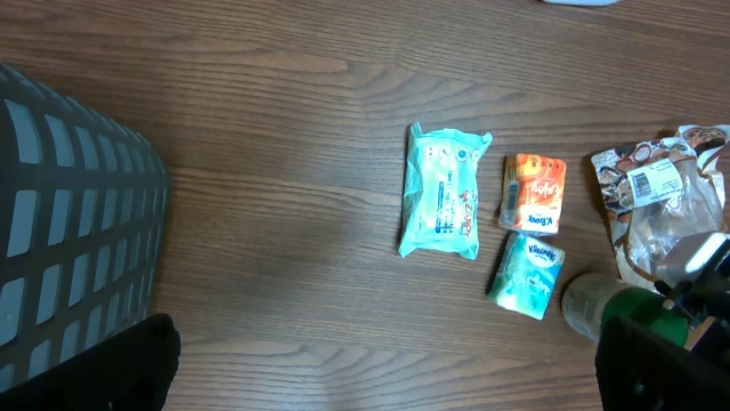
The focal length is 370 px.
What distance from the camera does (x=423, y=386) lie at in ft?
1.28

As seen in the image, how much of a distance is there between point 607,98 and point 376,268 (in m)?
0.30

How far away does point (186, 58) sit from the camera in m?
0.34

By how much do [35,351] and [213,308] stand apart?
0.20 m

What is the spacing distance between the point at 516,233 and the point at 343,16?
27.4 cm

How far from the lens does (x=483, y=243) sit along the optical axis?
1.271 feet

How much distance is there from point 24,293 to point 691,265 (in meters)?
0.36

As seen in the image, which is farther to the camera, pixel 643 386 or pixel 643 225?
pixel 643 225

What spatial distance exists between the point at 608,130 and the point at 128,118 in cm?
48.5

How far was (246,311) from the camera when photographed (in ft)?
1.20

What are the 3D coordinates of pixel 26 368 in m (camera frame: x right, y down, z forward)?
(-0.150, 0.071, 0.162)

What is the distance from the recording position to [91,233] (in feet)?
0.64

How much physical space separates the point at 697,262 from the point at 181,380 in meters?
0.44

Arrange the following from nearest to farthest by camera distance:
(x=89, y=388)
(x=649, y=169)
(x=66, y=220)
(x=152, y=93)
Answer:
(x=89, y=388) → (x=66, y=220) → (x=152, y=93) → (x=649, y=169)

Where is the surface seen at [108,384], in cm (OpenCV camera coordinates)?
(-5.1, 3.5, 7.2)

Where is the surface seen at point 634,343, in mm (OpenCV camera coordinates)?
(59, 30, 81)

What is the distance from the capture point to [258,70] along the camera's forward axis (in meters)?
0.35

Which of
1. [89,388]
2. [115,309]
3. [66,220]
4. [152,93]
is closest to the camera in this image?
[89,388]

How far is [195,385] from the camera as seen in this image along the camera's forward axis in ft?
1.20

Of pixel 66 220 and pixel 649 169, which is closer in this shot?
pixel 66 220

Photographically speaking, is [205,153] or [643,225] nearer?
[205,153]

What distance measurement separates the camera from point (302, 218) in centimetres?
36.6

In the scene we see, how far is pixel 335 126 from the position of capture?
0.36m
